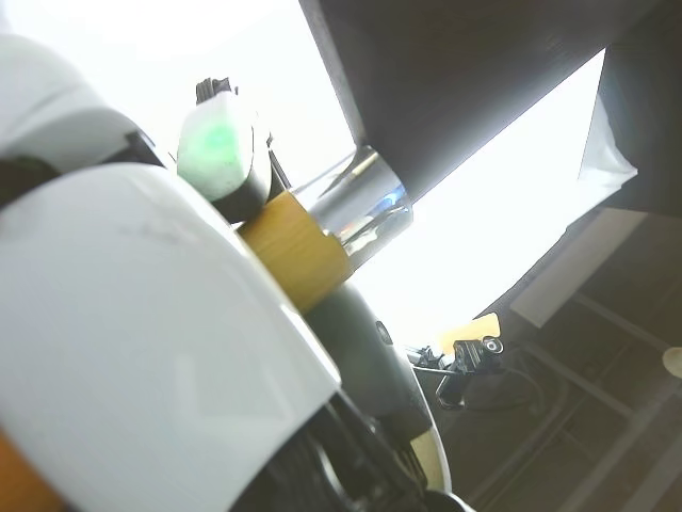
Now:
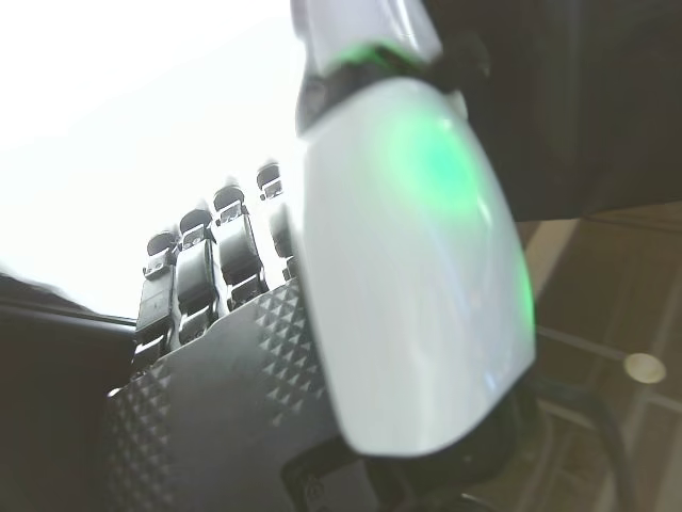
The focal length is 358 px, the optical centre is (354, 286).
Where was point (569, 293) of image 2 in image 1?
[629, 272]
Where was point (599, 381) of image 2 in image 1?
[630, 363]
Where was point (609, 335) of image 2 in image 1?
[656, 321]
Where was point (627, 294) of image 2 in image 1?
out of view
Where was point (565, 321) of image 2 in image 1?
[615, 298]
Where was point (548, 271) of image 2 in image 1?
[615, 244]
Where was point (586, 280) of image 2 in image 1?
[652, 261]
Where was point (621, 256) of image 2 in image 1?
out of view
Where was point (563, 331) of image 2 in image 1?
[610, 307]
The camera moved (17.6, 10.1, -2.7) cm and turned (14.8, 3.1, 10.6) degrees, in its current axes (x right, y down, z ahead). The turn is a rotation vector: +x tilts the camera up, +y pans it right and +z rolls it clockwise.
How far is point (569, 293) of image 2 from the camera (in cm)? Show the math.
Match in image 1: (629, 272)
Lens distortion: too large to triangulate
Estimated depth ≈ 190.1 cm
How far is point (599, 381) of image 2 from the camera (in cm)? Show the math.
Match in image 1: (630, 363)
Lens distortion: too large to triangulate
Estimated depth ≈ 173.5 cm
